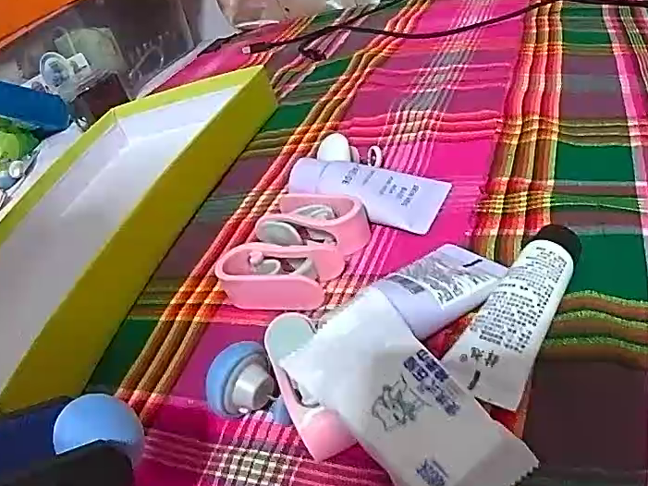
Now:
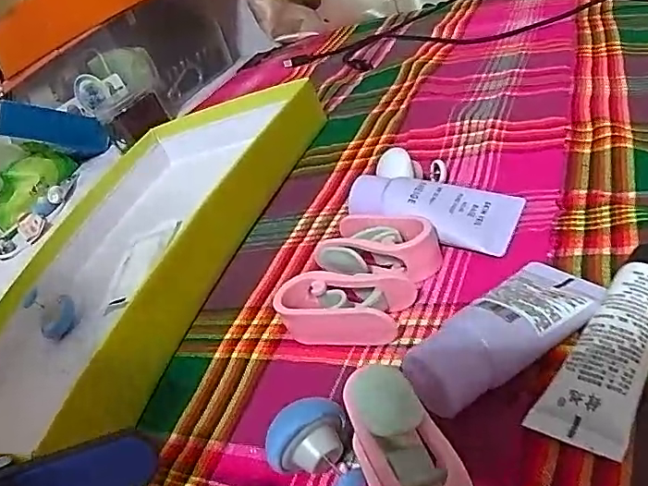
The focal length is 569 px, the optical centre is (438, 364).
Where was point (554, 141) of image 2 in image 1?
[484, 132]
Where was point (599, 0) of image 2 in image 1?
[549, 1]
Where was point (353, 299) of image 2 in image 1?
[287, 268]
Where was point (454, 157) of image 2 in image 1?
[391, 144]
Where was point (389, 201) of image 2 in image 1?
[325, 182]
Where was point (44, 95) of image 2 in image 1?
[11, 71]
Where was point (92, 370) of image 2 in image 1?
[47, 332]
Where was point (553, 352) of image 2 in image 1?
[458, 320]
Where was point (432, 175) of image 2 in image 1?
[368, 159]
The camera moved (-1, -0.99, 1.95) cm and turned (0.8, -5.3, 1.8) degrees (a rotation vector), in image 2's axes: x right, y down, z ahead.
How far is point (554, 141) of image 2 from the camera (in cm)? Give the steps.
Same point in image 1: (484, 132)
Lens distortion: too large to triangulate
Depth by eye ≈ 25.6 cm
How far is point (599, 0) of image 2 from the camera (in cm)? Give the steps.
Same point in image 1: (549, 1)
Lens distortion: too large to triangulate
Depth by eye ≈ 41.4 cm
